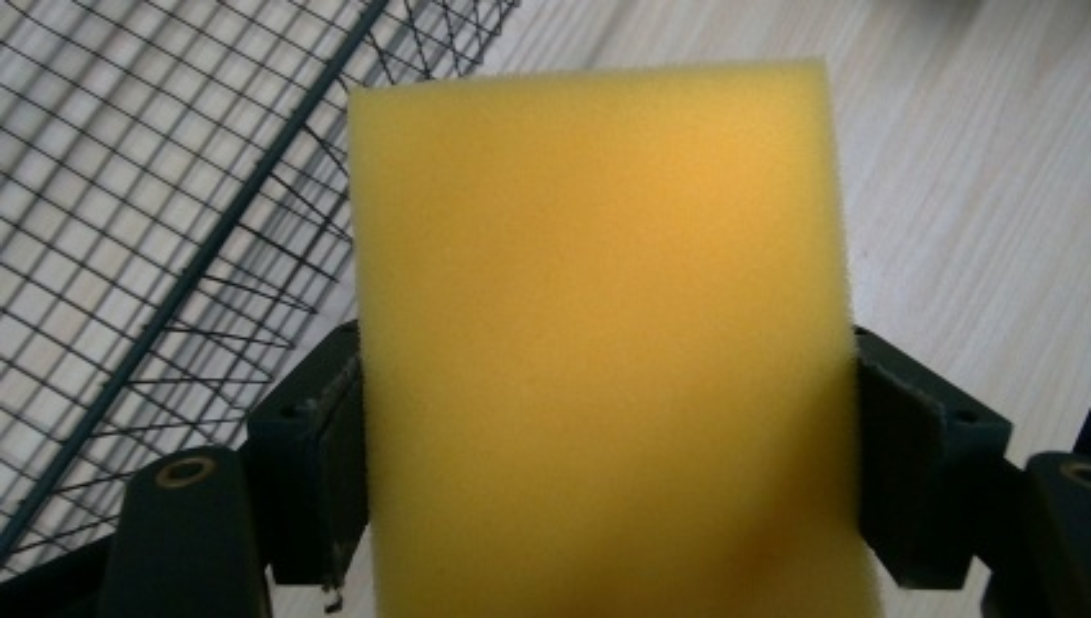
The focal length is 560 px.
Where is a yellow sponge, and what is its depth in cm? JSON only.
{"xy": [598, 348], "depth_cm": 7.6}
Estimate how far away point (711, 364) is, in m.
0.076
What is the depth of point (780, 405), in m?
0.077
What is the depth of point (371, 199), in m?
0.077
